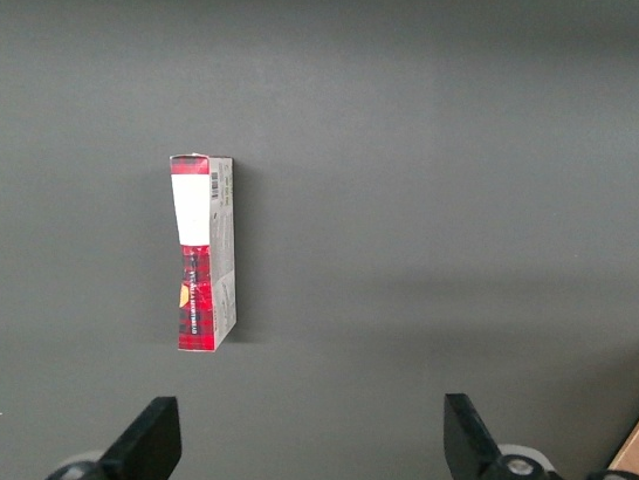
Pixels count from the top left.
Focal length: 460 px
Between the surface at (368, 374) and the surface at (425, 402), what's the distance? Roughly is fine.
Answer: 87 millimeters
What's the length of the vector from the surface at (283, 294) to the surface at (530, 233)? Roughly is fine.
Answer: 311 millimeters
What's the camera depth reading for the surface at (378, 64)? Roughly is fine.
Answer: 514 millimeters
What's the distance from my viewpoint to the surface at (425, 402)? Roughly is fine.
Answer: 584 millimeters
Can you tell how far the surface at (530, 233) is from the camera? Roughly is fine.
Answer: 538 millimeters
